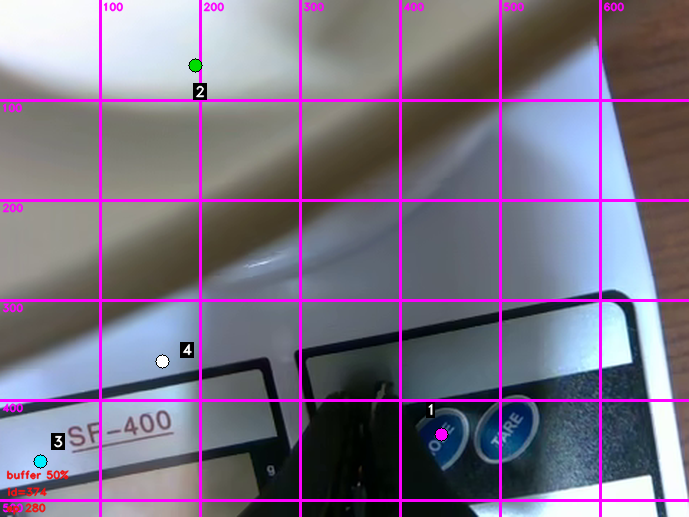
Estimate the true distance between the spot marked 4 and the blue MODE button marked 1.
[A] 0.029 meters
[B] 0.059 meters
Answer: [B] 0.059 meters
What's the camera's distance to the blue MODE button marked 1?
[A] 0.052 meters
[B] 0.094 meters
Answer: [B] 0.094 meters
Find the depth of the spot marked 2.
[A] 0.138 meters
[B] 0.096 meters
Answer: [B] 0.096 meters
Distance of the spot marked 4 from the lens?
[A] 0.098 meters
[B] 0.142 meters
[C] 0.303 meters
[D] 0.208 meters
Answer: [A] 0.098 meters
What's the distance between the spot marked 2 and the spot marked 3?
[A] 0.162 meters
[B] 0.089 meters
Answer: [B] 0.089 meters
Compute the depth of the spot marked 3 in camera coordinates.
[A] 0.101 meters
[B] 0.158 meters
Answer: [A] 0.101 meters
